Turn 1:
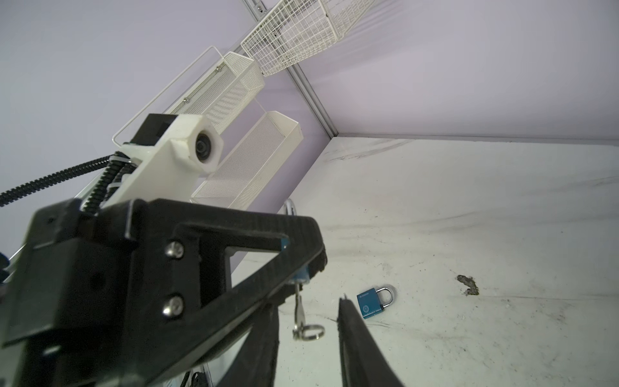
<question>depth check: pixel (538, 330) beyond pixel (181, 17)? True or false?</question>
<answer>false</answer>
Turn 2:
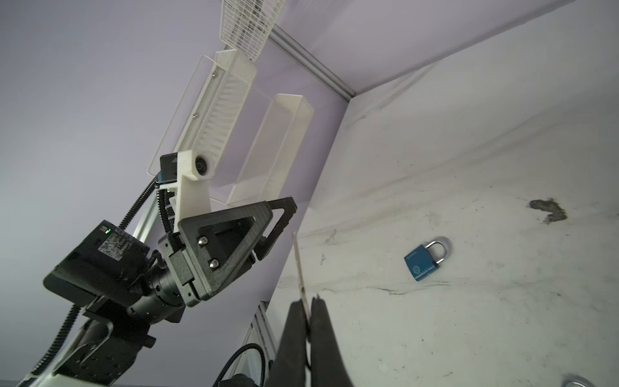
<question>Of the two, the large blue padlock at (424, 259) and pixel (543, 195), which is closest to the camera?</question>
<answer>pixel (543, 195)</answer>
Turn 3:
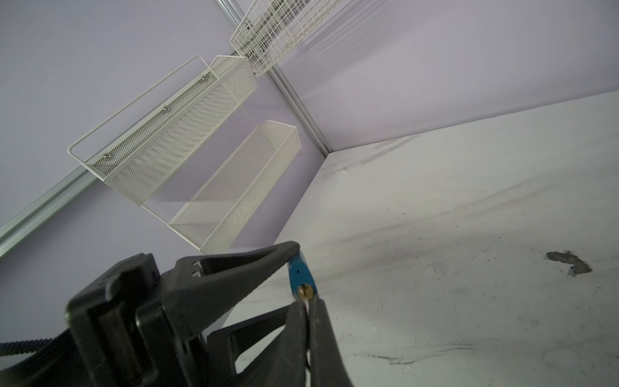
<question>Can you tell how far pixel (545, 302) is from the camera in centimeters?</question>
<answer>about 22.1 cm</answer>
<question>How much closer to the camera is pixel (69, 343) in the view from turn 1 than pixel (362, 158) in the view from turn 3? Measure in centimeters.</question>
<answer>53.4 cm</answer>
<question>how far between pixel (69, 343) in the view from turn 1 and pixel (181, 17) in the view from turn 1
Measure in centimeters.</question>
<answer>about 65.8 cm</answer>
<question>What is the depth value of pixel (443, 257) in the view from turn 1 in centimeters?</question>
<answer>about 35.9 cm</answer>
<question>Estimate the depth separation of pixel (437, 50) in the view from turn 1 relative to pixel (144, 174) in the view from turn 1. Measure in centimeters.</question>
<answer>about 28.1 cm</answer>
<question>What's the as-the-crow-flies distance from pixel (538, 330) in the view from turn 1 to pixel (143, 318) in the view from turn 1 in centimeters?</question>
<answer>about 39.4 cm</answer>
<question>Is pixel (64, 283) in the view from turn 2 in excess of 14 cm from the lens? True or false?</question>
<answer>true</answer>
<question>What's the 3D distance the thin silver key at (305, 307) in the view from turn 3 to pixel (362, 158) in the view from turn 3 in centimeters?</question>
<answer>about 55.3 cm</answer>
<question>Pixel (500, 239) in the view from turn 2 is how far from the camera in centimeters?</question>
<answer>about 25.8 cm</answer>
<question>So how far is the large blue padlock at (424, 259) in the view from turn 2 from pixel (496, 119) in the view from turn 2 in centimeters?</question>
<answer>about 21.6 cm</answer>
